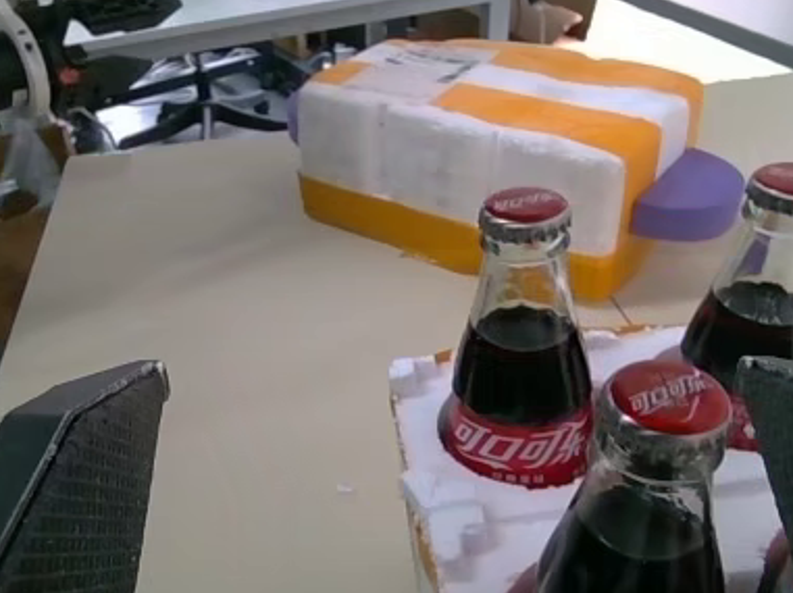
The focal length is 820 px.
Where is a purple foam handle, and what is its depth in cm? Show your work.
Location: (692, 204)
Edges: (661, 178), (720, 233)
Size in the image = sqrt((720 - 661)**2 + (233 - 178)**2) = 81 px
Real size ~ 5.2 cm
Distance = focal length * real size / size in the image = 820 * 5.2 / 81 = 52.6 cm
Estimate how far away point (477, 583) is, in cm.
24.7
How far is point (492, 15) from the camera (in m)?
1.46
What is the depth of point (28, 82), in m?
0.49
